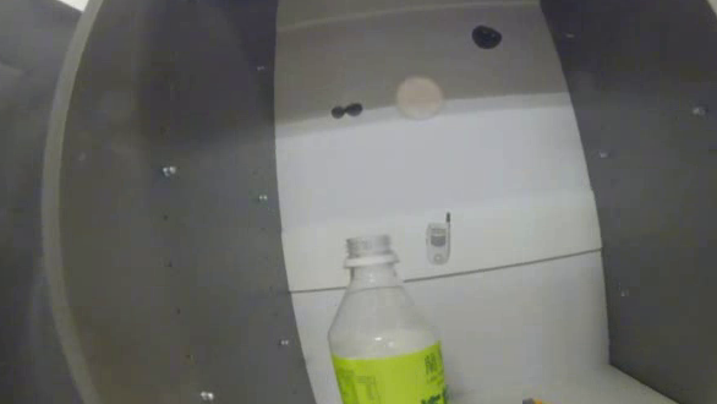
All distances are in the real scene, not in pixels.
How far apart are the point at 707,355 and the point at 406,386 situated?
249 mm

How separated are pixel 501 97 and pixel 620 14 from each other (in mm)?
202

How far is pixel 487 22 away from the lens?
461 mm

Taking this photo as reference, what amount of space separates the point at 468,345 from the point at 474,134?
0.287 meters

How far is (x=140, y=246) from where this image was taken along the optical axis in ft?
0.683

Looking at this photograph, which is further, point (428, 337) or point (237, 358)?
point (237, 358)

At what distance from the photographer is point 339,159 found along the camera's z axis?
46.2 centimetres

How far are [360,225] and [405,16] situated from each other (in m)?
0.324

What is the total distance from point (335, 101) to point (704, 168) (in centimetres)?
40.5

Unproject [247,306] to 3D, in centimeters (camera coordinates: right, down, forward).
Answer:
(-10.3, 10.6, 33.4)

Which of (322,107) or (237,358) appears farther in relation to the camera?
(322,107)

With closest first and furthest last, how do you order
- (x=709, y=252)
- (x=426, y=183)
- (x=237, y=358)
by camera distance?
(x=709, y=252) < (x=237, y=358) < (x=426, y=183)

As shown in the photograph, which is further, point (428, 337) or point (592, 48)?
point (592, 48)

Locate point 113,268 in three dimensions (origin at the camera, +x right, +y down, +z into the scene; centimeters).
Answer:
(-13.5, 4.0, 18.0)

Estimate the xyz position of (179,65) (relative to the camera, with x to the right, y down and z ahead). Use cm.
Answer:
(-14.4, -11.8, 26.7)

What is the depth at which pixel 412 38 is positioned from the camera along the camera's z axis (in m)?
0.471

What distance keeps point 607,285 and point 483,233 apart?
0.559 feet

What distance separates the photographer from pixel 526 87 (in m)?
0.442

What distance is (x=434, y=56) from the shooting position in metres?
0.464

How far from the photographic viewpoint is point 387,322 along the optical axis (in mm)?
201

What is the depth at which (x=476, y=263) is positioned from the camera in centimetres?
42.6

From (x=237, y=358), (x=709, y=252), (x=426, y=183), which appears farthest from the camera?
(x=426, y=183)

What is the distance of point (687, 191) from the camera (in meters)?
0.225
